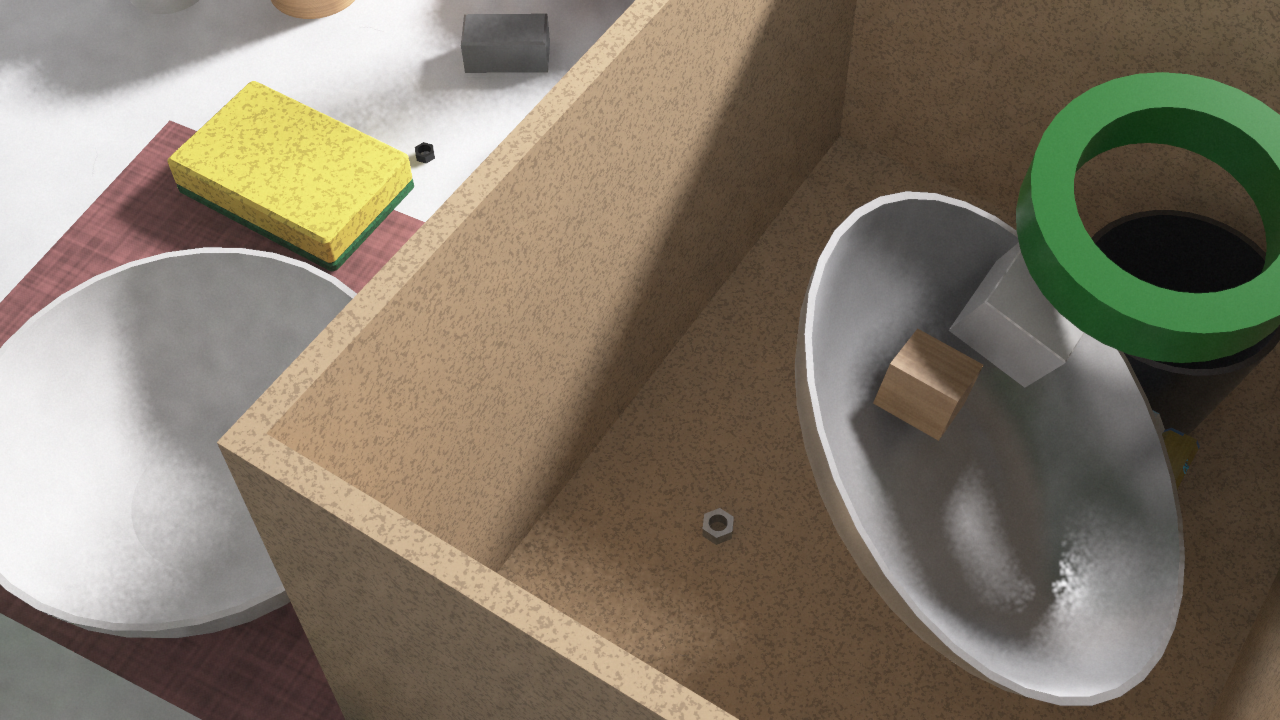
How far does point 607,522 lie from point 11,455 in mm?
257

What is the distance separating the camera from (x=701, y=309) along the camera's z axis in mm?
739

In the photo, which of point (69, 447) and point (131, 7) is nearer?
point (69, 447)

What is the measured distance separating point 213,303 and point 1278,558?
1.585 ft

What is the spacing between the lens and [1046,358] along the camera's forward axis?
0.558 metres

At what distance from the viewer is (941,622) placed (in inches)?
20.77

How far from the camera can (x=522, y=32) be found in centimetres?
82.6

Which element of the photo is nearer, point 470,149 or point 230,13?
point 470,149

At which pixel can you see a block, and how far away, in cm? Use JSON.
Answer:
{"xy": [927, 384], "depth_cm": 54.2}

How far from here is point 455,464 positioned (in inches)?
22.60

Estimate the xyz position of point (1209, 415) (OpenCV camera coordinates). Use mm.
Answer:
(259, 25, 701)

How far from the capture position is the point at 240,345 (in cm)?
71.0

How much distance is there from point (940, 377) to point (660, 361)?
0.659ft

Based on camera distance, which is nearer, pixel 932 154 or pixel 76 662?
pixel 76 662

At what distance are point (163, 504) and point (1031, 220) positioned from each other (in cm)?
39.4

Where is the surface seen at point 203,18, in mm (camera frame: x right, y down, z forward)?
(-246, -193, 870)

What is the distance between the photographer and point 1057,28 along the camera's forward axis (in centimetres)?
67.2

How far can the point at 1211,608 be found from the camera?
0.647 metres
